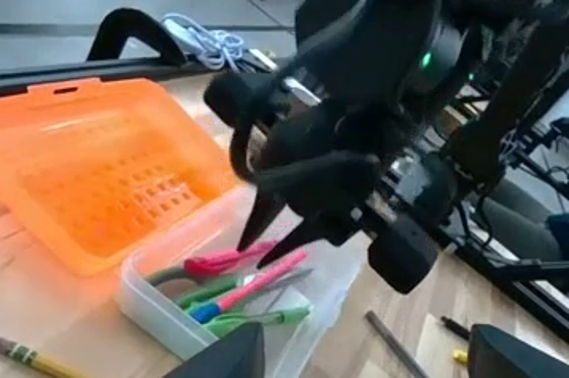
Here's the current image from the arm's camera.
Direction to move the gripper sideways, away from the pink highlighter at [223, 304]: right.
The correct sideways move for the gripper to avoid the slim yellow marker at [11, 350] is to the right.
